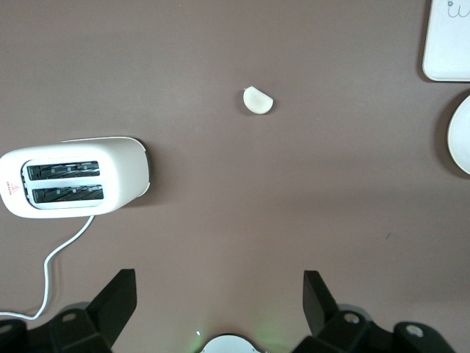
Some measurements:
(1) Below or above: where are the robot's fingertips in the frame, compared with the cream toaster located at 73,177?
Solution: below
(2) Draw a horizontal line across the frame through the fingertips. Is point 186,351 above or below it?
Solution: below
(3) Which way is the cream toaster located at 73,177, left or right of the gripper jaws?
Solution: left
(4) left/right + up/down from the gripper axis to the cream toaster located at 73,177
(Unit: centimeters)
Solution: left by 28.3 cm, then up by 3.6 cm
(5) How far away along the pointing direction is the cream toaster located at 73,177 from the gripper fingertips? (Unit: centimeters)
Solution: 34.6 cm
